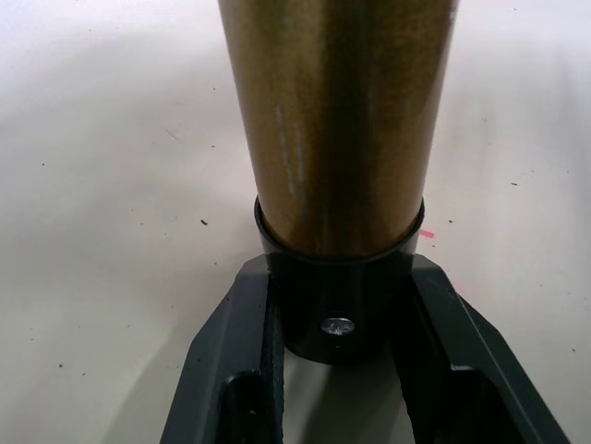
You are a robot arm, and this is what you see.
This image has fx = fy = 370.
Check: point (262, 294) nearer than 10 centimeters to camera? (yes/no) Yes
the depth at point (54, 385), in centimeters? 8.6 centimeters
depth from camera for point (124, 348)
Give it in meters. 0.091 meters
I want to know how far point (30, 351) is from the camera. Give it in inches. 3.6 inches
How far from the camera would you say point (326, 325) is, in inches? 2.9 inches
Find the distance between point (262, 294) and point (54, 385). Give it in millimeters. 60 millimeters
